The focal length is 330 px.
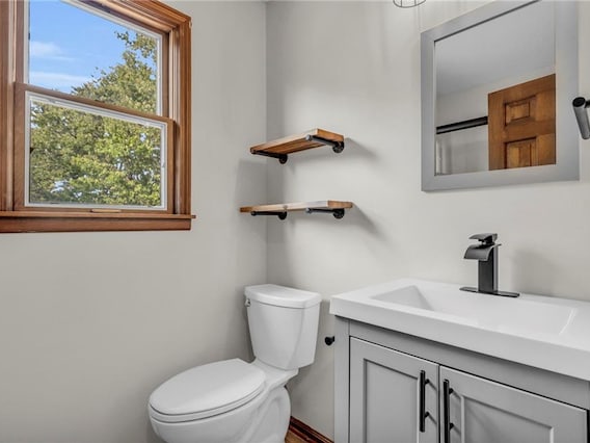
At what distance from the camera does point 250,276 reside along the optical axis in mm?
1979

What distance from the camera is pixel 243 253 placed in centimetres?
195

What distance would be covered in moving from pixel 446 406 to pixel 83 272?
4.52 feet

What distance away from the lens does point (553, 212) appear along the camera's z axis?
41.4 inches

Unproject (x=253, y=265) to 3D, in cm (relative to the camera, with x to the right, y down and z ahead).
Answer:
(-25, 27, 200)

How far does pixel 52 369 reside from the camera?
4.23 ft

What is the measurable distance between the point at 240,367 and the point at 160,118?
4.20 feet

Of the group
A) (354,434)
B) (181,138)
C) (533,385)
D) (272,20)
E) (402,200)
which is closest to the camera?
(533,385)

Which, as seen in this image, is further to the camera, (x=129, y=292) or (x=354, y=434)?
(x=129, y=292)

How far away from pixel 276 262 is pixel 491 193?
3.92 ft

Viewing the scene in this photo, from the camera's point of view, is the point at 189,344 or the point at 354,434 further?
the point at 189,344

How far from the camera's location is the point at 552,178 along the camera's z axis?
1045 mm

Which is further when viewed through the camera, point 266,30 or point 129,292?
point 266,30

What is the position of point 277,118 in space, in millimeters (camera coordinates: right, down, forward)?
(-105, -623, 2000)

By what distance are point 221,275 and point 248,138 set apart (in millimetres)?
815

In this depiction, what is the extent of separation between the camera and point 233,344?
188 cm

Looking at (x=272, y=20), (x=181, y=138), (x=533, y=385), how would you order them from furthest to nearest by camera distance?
(x=272, y=20) → (x=181, y=138) → (x=533, y=385)

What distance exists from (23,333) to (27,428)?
36 centimetres

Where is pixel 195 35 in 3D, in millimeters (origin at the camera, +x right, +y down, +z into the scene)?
(-524, -977, 1745)

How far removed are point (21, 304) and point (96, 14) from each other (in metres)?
1.29

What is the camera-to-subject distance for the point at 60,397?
1.31 meters

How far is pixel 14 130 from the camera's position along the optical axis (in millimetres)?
1222

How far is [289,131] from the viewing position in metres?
1.92
